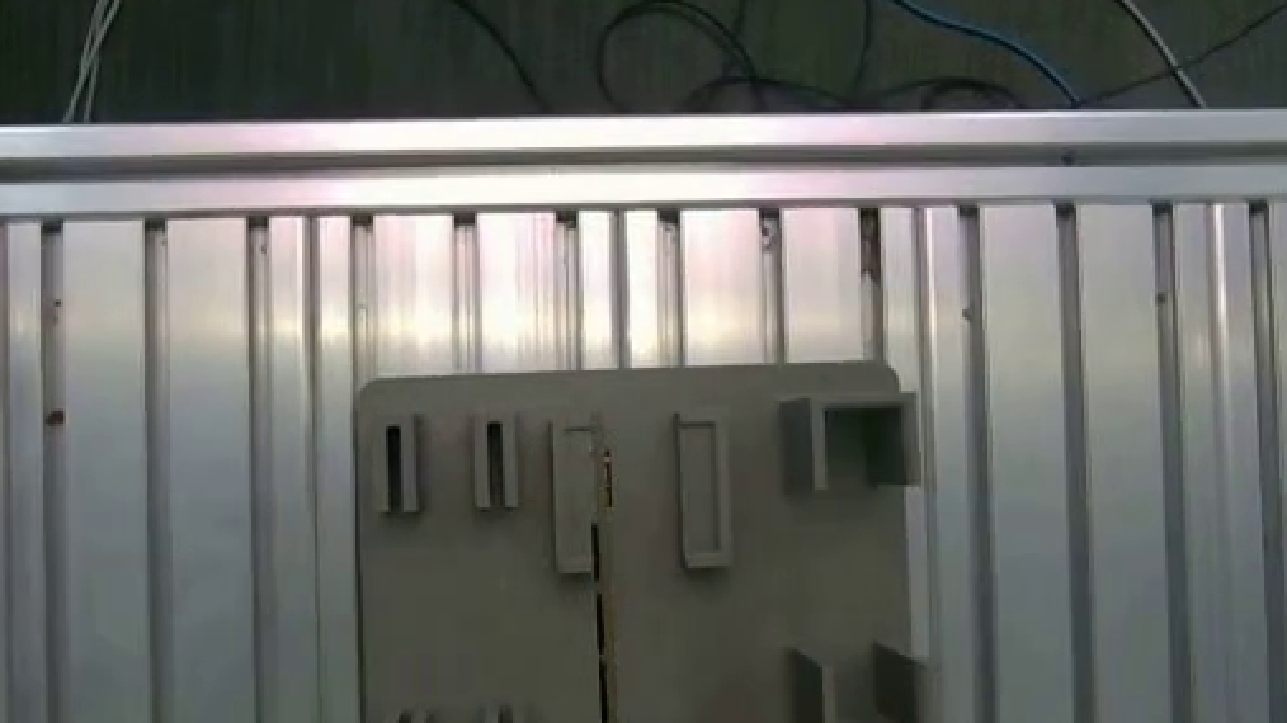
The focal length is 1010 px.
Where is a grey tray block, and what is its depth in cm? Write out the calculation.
Location: (747, 577)
Edges: (364, 636), (907, 617)
Apparent span = √((907 - 364)² + (636 - 617)²) = 543 px
Real span ≈ 20.7 cm
Depth = focal length × real span / apparent span = 1010 × 20.7 / 543 = 38.5 cm
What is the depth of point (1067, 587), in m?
0.393
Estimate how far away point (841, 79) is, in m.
1.258
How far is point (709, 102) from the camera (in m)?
1.250
